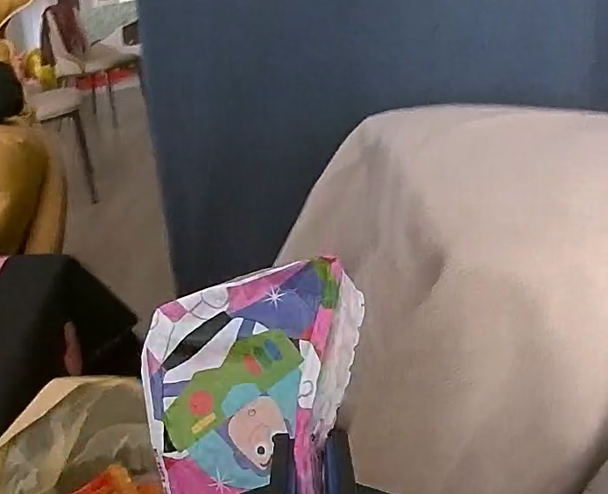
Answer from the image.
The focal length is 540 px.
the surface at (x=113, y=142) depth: 3.02 meters
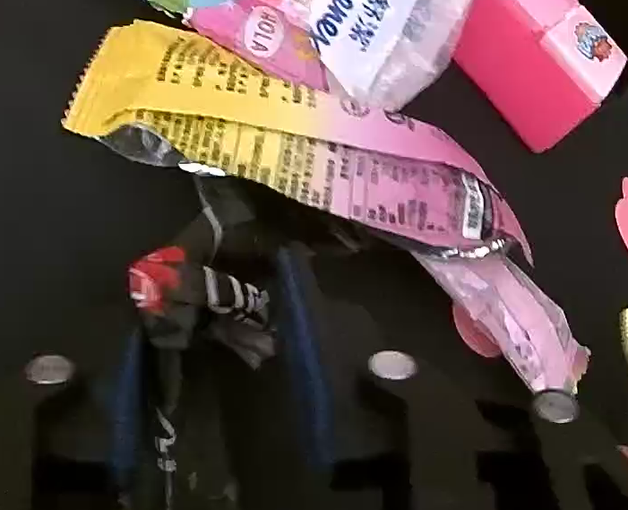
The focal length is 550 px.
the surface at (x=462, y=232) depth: 0.15 meters
